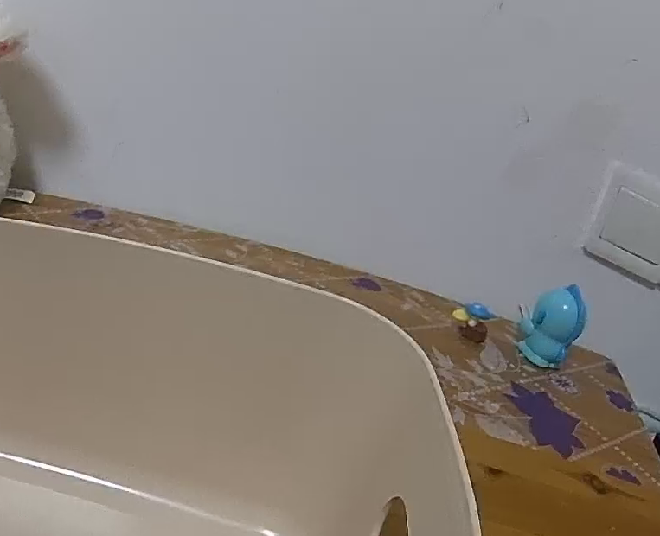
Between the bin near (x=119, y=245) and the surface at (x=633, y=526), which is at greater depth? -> surface at (x=633, y=526)
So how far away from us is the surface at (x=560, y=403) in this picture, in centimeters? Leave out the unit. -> 47.6
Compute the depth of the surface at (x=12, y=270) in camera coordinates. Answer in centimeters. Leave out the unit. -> 23.6
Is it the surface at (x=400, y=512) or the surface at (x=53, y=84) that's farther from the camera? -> surface at (x=53, y=84)
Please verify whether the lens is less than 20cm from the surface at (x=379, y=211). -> no
